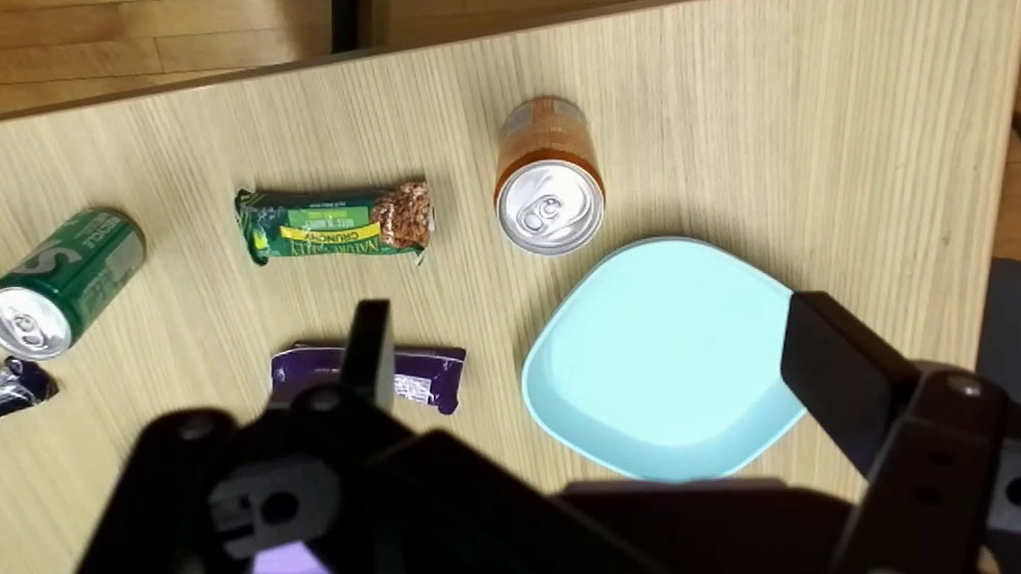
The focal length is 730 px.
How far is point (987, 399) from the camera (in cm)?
10.5
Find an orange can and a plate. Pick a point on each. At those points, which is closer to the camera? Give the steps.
Orange can: at (549, 188), depth: about 36.6 cm
Plate: at (656, 391), depth: about 53.9 cm
Comparison: 36.6 < 53.9
Closer: orange can
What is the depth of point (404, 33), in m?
1.149
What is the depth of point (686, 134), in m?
0.450
